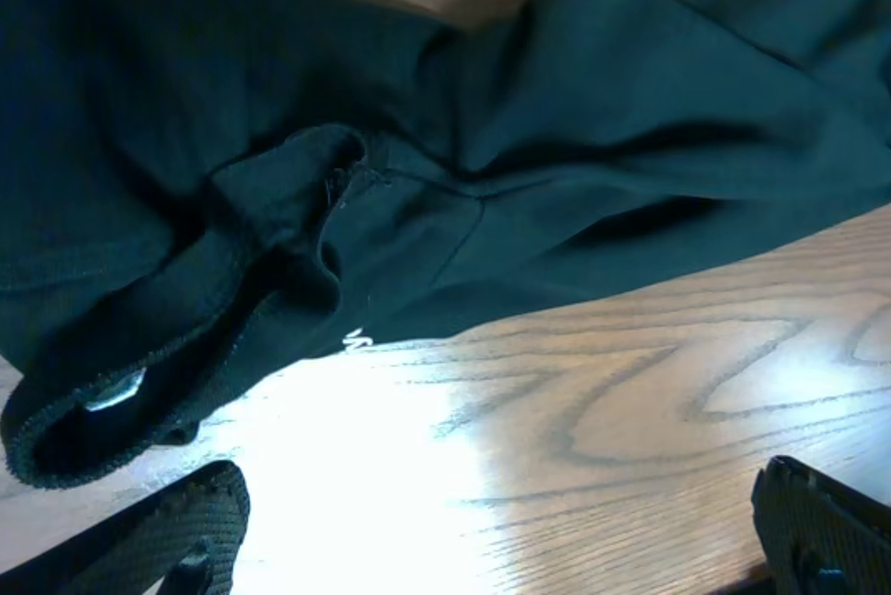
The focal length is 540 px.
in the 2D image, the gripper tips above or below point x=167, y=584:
Above.
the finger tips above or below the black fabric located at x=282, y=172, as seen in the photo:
Below.
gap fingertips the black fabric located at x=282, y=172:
13.1 cm.
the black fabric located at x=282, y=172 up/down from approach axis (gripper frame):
Up by 3.1 cm.
